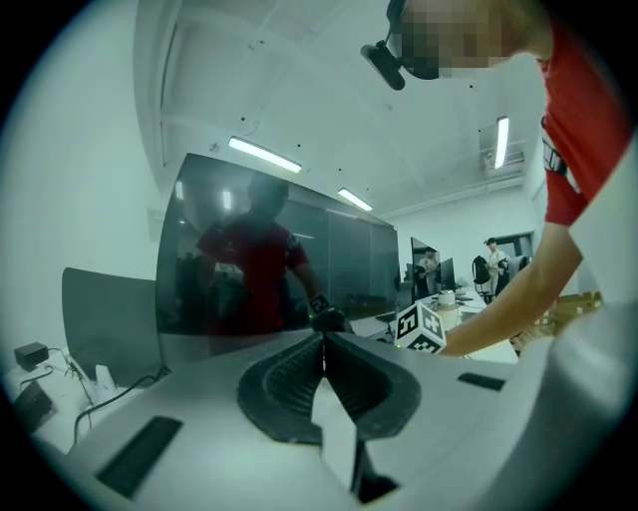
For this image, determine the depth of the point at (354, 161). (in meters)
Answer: 2.82 meters
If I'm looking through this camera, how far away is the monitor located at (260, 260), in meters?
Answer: 0.25 meters
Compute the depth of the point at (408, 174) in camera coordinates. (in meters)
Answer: 3.00 meters
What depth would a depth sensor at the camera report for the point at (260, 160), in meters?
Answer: 2.64 meters
